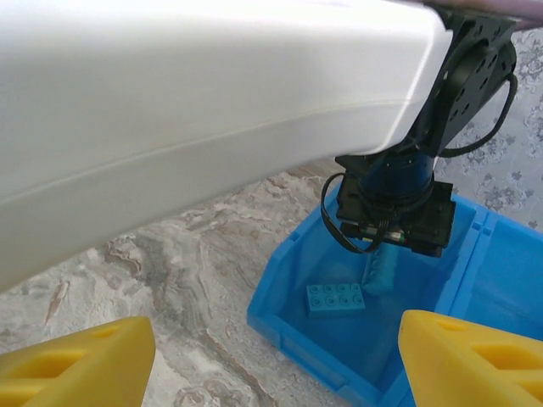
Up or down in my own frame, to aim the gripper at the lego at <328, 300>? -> In the tool frame, pointing straight at the lego at <328, 300> requires the gripper to move down.
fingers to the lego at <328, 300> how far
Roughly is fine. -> The distance separating the lego at <328, 300> from the fingertips is 296 mm.
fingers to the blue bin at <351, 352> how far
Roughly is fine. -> The distance separating the blue bin at <351, 352> from the fingertips is 300 mm.
